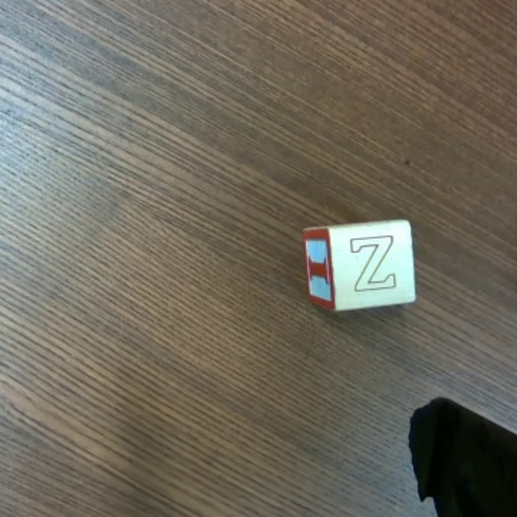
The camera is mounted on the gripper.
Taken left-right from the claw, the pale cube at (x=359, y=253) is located fifty-six millimetres right.
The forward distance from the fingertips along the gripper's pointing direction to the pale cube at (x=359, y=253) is seventy-seven millimetres.
